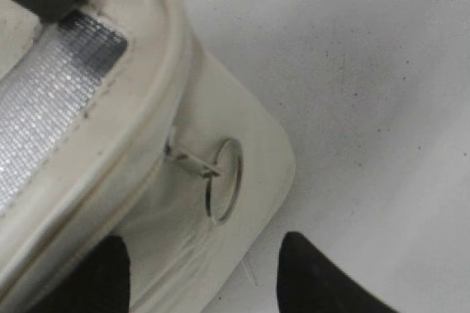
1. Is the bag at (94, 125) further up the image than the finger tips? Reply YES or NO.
YES
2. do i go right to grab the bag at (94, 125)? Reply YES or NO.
NO
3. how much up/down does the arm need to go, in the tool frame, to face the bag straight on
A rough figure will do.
up 2 inches
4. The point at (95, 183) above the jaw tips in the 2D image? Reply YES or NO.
YES
